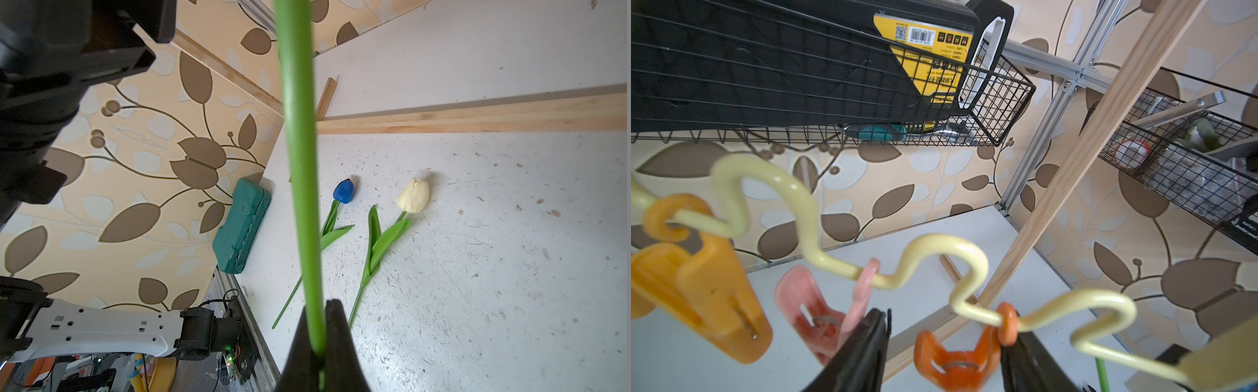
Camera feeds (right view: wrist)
Prompt: Is the point at (1008, 364) located more distant from the camera compared to the point at (1154, 296)?
A. No
B. Yes
Response: A. No

Prompt: Tell me whether the point at (1120, 166) is closer to the camera than the orange plastic clothespin near (956, 359).
A. Yes
B. No
Response: B. No

Prompt: From the camera's point of view, is the point at (1100, 173) or the point at (822, 171) farther away?
A. the point at (1100, 173)
B. the point at (822, 171)
Response: A. the point at (1100, 173)

